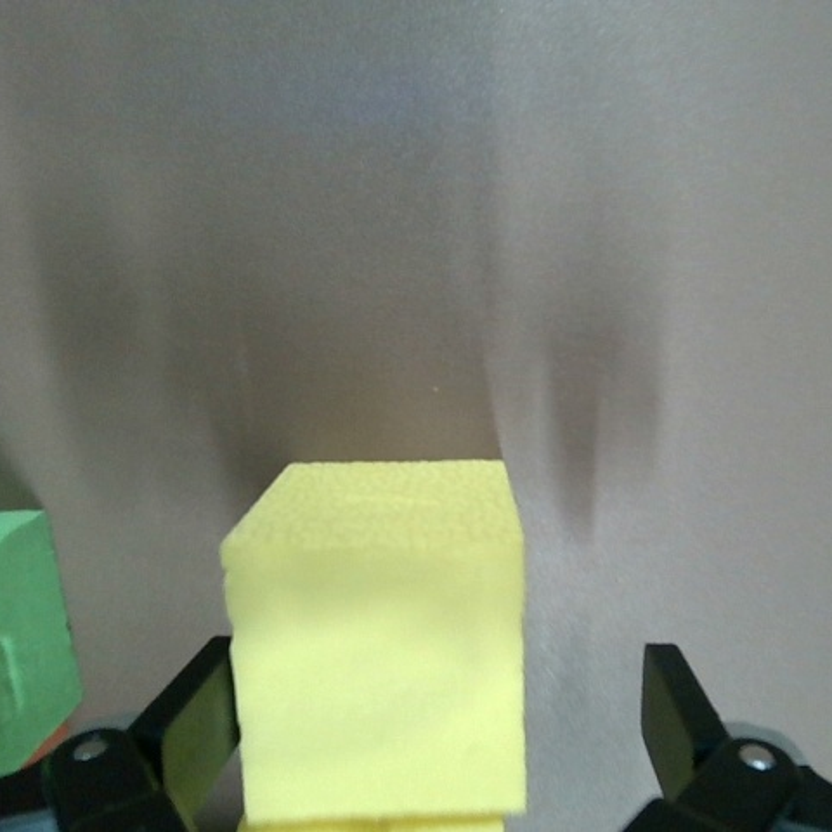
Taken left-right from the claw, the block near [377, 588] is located 1.1 centimeters left.
